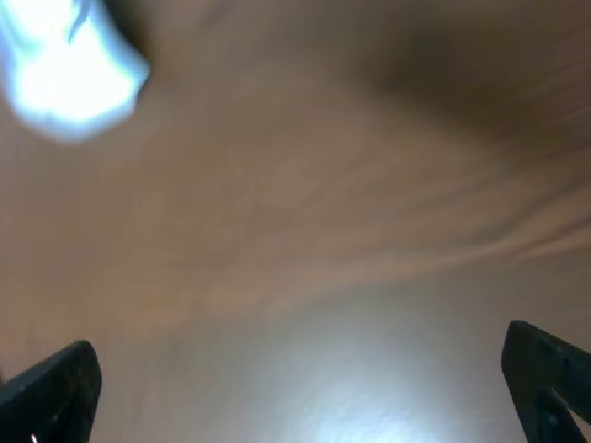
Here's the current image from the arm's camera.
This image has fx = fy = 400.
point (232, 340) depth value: 12.6 in
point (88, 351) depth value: 3.6 in
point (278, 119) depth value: 12.7 in
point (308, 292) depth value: 12.0 in
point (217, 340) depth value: 12.7 in
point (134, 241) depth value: 13.8 in
